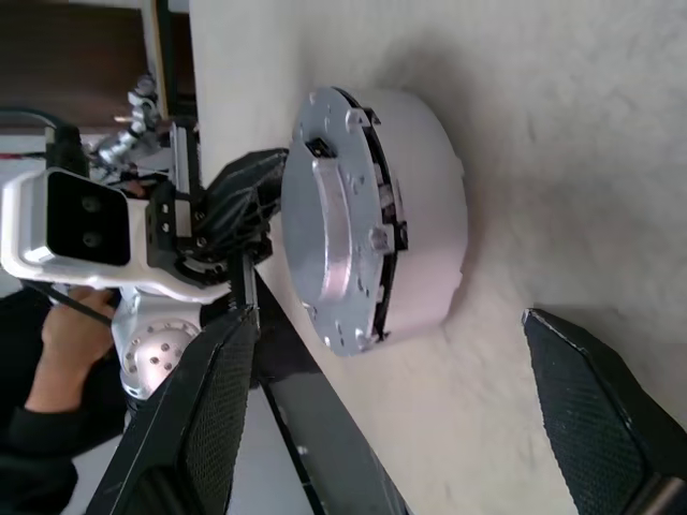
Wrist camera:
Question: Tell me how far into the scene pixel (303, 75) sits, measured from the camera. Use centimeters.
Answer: Pixel (303, 75) sits about 23.2 centimeters away.

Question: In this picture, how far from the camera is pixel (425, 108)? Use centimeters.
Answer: Estimated at 11.8 centimeters.

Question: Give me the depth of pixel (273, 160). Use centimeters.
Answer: About 17.0 centimeters.

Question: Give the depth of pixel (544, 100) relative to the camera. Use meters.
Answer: Its depth is about 0.094 meters.

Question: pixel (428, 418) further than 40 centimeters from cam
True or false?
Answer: False.

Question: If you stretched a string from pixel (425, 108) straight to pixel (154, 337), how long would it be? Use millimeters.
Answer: Looks like 218 millimeters.

